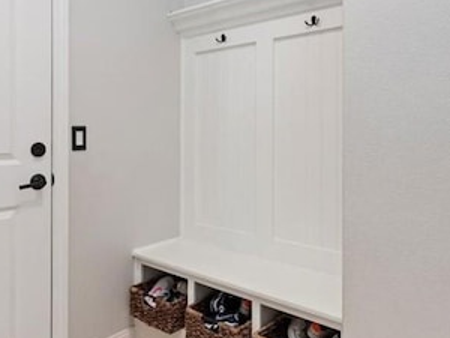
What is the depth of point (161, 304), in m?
1.92
